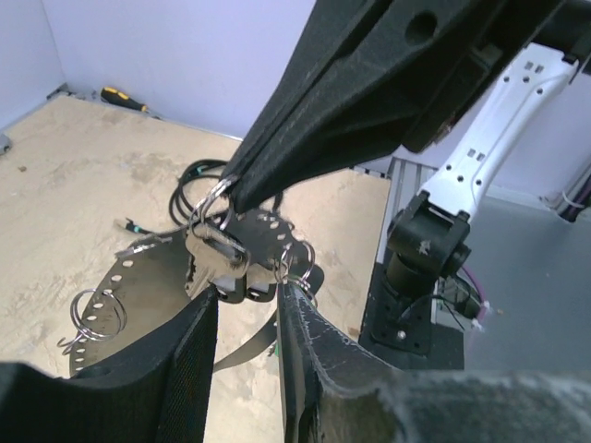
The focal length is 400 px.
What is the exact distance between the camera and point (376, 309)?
20.16 inches

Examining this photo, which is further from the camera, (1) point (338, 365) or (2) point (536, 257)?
(2) point (536, 257)

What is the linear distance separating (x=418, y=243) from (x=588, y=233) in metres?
0.425

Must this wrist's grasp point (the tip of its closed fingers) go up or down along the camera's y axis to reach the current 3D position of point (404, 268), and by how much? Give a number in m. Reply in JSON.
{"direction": "down", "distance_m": 0.030}

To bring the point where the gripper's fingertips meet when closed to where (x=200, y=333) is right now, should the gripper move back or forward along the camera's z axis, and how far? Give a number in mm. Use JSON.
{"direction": "back", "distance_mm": 45}

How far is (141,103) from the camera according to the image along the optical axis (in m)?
0.840

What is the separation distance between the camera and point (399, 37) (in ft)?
0.380

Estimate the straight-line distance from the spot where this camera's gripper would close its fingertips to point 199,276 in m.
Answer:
0.021

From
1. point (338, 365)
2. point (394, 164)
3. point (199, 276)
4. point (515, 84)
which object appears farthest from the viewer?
point (394, 164)

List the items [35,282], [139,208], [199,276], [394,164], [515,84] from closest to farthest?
[199,276] < [515,84] < [35,282] < [139,208] < [394,164]

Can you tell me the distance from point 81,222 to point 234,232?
0.514m

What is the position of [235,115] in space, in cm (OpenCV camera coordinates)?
(-12.3, -21.4, 79.9)

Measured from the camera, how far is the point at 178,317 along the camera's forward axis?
11.0cm

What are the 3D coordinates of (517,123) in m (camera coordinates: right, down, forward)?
(0.232, -0.103, 0.426)

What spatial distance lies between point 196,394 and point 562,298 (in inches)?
24.42

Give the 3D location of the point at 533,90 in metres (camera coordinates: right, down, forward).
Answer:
(0.245, -0.135, 0.421)

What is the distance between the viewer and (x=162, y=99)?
82.5cm

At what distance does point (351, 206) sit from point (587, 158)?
37.9 centimetres

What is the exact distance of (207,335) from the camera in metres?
0.110

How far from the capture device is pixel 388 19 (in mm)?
115

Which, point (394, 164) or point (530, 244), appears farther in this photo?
point (394, 164)

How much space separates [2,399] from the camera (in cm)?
3.0

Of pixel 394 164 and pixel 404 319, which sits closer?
pixel 404 319

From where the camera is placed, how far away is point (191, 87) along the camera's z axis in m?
0.783

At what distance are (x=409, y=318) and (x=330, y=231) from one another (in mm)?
179

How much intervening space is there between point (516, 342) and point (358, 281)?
8.14 inches

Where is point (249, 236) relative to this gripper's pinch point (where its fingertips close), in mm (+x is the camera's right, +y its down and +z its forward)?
(-1, -20, 3)
